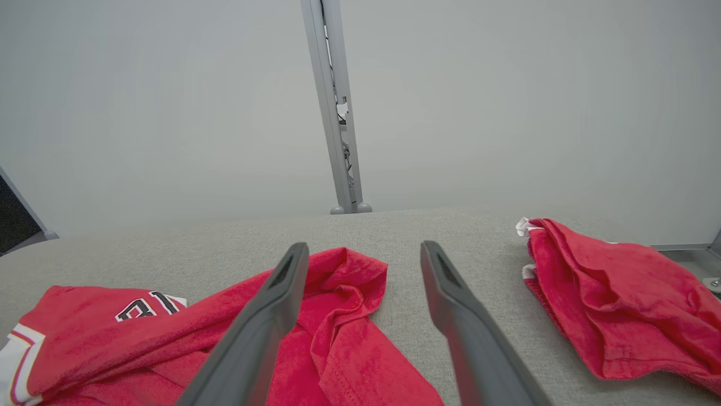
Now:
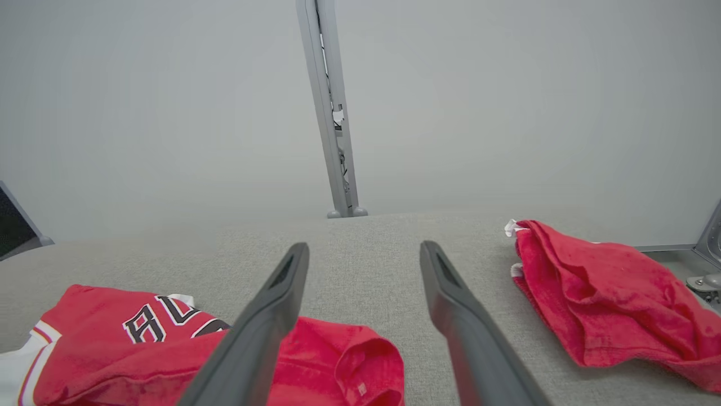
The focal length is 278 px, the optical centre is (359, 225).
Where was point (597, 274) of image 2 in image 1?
[618, 279]
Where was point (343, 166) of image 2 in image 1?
[348, 161]
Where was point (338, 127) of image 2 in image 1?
[342, 121]
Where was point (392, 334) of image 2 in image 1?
[396, 339]
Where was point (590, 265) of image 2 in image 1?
[610, 269]
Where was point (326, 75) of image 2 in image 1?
[330, 67]
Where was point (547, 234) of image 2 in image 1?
[563, 234]
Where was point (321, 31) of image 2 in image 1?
[325, 23]
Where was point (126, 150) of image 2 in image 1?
[128, 144]
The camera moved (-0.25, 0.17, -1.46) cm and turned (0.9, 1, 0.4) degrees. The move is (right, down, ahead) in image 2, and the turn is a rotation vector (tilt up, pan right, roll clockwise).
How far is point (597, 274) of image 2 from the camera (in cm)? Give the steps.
Same point in image 1: (618, 279)
Lens distortion: too large to triangulate
Depth ≈ 19.6 cm
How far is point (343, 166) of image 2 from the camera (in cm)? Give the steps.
Same point in image 1: (348, 161)
Lens distortion: small
Corrected for the turn = (348, 161) rotated by (-0.9, -1, -0.4) degrees = (343, 166)
Shift in x = 343 - 343 = 0 px, too small to triangulate
Depth ≈ 70.3 cm
